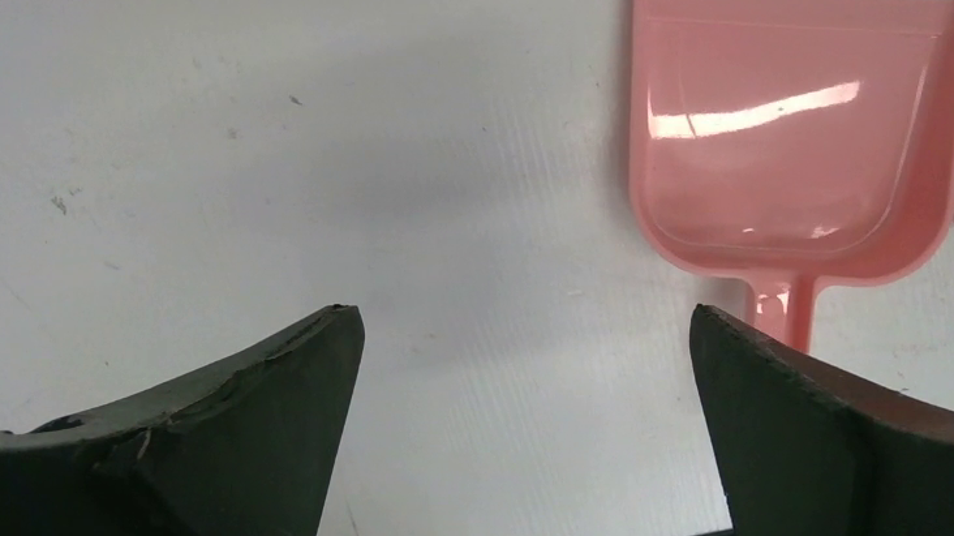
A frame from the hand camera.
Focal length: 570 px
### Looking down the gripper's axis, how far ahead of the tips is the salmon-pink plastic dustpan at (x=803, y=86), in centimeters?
13.9 centimeters

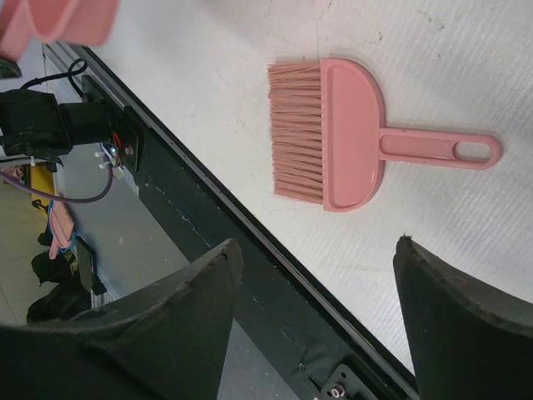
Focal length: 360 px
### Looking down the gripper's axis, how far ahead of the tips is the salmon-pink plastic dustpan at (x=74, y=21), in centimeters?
14.3 centimeters

